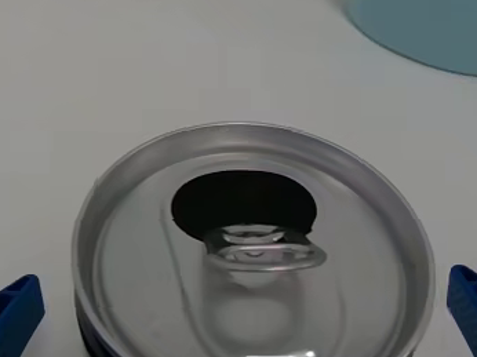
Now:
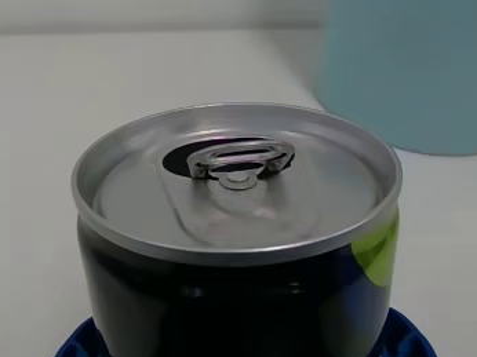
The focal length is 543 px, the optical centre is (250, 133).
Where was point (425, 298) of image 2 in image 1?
[460, 204]
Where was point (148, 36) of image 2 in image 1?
out of view
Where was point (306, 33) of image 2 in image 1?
out of view
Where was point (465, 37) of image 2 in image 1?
out of view
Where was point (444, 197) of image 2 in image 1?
out of view
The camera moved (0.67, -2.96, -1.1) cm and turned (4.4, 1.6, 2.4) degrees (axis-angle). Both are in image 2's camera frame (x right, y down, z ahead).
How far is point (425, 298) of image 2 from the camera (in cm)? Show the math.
Same point in image 1: (460, 204)
Lens distortion: small
With the camera's turn undone = (460, 204) rotated by (-4.4, -1.6, -2.4) degrees = (449, 237)
Shift in y = 237 − 298 = -61 px
Pixels from centre = 237 − 133 = 104 px
Depth = (focal length × move down − pixels from centre × move ahead) ÷ shift = (543 × (-2.96) − 104 × (-1.1)) ÷ (-61) = (-1607.28 − (-114.4)) ÷ (-61) = -1492.88 ÷ (-61) = 24.5 cm
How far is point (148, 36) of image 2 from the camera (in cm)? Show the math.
Same point in image 1: out of view, so can't triangulate
Depth ≈ 46.5 cm
